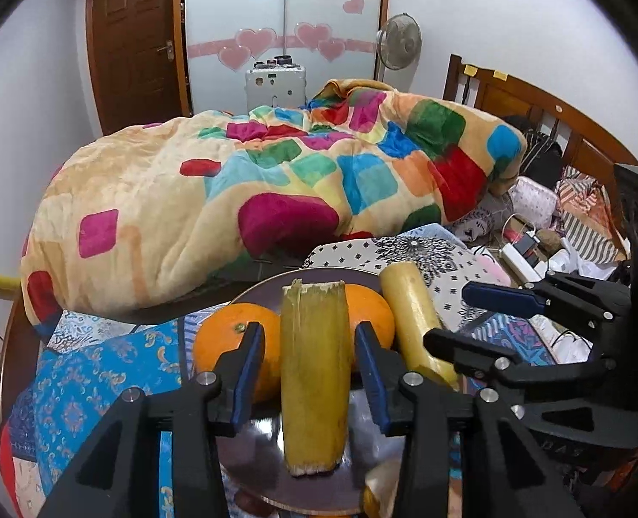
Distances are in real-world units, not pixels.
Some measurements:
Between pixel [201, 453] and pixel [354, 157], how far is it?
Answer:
54.6 cm
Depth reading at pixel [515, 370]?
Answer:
8.0 cm
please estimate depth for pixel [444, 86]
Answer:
124.3 cm
